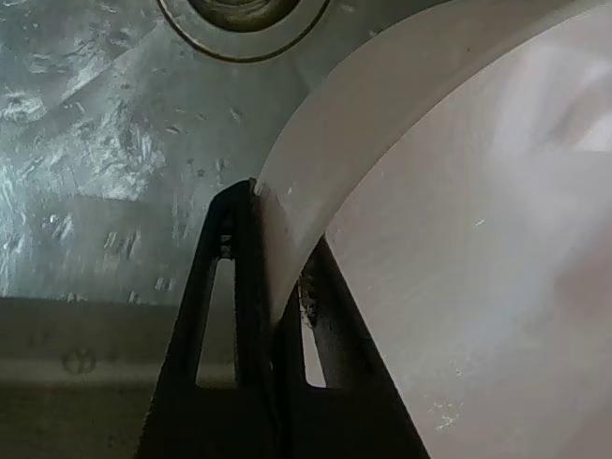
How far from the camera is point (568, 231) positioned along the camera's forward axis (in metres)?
0.19

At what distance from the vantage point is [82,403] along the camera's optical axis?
34.6 centimetres

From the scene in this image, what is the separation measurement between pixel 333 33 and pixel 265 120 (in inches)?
2.66

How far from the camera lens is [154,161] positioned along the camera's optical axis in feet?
1.17

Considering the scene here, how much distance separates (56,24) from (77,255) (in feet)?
0.43

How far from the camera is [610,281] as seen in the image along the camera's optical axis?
19.1 cm

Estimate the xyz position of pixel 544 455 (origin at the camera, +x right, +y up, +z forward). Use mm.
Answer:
(66, -64, 185)

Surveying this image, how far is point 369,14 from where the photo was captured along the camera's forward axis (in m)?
0.39

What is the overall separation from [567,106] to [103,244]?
0.27 m

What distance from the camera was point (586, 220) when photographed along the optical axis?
7.40 inches

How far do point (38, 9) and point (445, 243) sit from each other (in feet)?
0.80

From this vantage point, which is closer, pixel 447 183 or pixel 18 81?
pixel 447 183

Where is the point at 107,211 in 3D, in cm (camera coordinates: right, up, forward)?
(-11.8, 1.1, 35.0)

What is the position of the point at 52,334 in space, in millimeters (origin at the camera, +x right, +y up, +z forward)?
(-154, -64, 351)

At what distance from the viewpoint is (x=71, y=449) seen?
1.015 feet

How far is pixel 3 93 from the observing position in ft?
0.99

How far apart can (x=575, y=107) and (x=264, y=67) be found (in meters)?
0.23

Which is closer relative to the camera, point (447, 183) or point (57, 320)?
point (447, 183)

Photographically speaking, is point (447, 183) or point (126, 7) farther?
point (126, 7)

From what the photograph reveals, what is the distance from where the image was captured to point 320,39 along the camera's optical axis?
0.38m

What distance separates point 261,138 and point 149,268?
0.356 feet
